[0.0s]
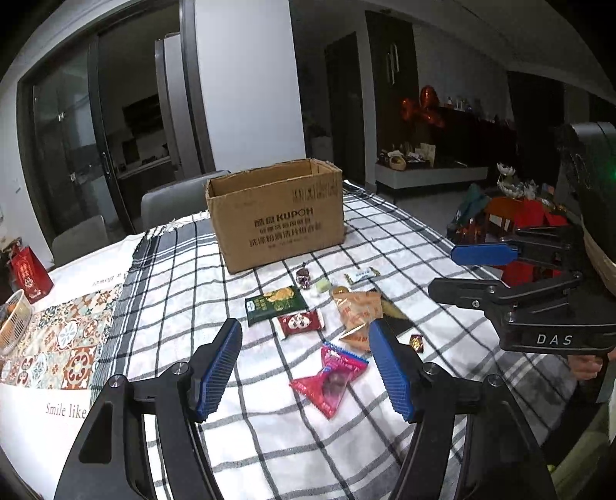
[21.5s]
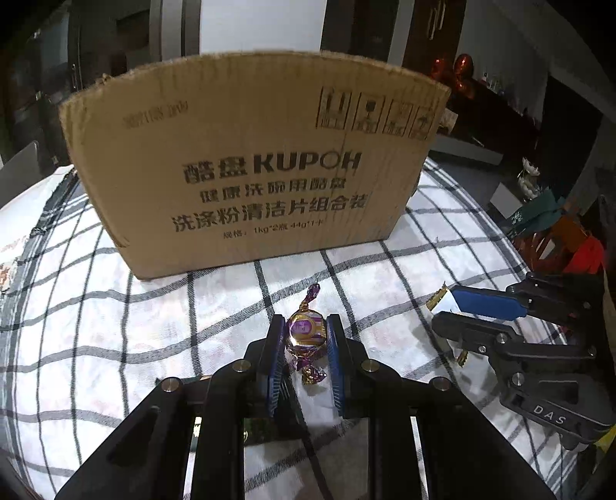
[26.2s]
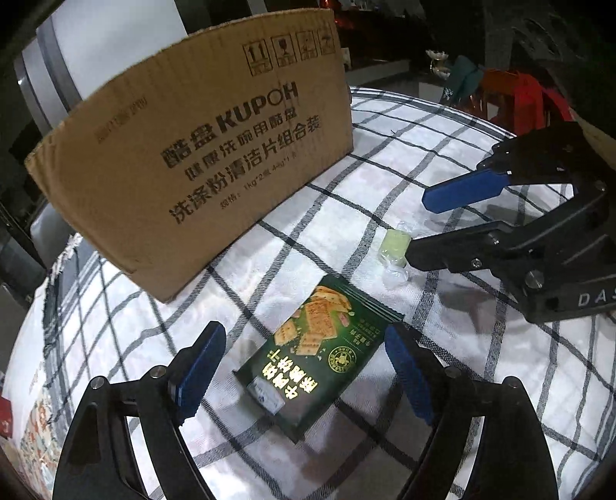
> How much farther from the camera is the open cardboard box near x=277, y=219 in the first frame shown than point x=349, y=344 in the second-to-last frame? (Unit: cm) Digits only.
29.8
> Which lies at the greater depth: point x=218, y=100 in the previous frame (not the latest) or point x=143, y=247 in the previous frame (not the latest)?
point x=143, y=247 in the previous frame (not the latest)
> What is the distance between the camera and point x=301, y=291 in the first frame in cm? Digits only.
36.9
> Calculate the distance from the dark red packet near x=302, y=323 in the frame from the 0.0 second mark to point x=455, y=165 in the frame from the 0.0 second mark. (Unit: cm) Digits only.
316.7
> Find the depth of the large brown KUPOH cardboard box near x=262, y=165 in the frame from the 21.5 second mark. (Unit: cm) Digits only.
12.0
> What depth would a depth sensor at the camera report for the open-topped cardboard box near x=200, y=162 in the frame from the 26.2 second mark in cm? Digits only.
12.4
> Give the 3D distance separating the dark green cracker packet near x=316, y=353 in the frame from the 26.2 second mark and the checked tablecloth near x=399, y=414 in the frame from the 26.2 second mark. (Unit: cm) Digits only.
5.5
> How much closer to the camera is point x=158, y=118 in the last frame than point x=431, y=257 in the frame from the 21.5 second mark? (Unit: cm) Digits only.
12.4
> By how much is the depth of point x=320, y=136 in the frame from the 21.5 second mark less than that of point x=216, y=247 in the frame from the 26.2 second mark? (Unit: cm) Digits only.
5.7
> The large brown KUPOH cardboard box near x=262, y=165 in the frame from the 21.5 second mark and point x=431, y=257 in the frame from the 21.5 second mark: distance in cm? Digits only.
18.2
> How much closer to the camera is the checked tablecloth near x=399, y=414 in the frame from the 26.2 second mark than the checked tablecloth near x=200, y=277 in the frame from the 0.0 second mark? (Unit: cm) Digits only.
33.2
